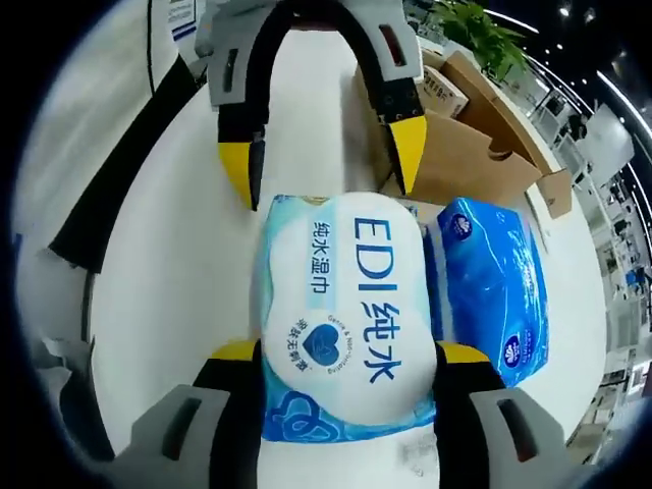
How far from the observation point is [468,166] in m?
0.14

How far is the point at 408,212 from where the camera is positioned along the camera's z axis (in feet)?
0.35

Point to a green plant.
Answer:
(479,31)

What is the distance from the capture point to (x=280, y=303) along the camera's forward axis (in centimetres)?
8.5

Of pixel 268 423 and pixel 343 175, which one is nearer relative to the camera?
pixel 268 423

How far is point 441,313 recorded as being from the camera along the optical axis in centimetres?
13.1

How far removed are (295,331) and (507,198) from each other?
23.7cm

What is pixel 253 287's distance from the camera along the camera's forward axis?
5.45 inches

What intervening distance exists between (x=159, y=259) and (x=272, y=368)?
0.14 metres

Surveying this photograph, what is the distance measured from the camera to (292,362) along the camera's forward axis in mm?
73

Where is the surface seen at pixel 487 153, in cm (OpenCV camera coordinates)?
(11.2, -7.4, 12.5)

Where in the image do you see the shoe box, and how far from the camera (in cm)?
(458,143), 12.1 cm

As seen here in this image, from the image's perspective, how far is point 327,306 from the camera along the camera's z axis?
84 millimetres

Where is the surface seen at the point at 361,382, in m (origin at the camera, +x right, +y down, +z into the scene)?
(0.008, 0.051, 0.071)

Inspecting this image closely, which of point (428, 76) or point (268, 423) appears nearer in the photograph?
point (268, 423)

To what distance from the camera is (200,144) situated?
17.7cm

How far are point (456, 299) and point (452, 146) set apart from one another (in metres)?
0.10

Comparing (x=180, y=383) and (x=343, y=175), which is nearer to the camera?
(x=180, y=383)

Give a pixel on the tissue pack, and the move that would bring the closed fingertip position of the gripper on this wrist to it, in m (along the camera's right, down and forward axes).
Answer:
[489,285], offset (0.077, -0.033, -0.022)

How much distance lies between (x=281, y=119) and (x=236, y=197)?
0.12 metres
